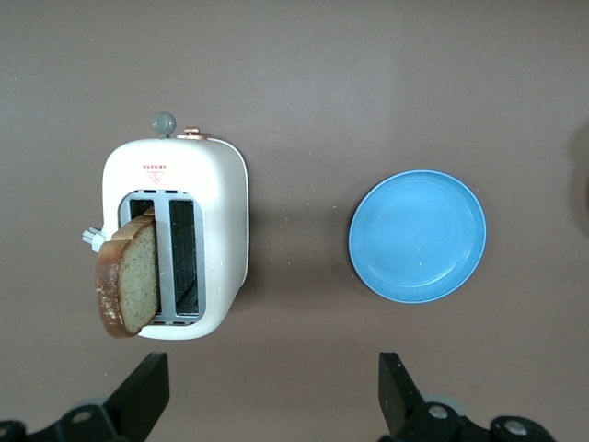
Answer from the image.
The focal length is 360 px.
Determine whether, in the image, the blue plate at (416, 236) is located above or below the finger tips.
above
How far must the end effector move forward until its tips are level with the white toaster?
21.9 centimetres
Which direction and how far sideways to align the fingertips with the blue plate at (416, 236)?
18.7 centimetres right
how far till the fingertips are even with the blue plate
36.9 centimetres
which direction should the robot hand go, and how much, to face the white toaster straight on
7.0 centimetres left and 4.6 centimetres up
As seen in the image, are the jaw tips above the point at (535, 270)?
no
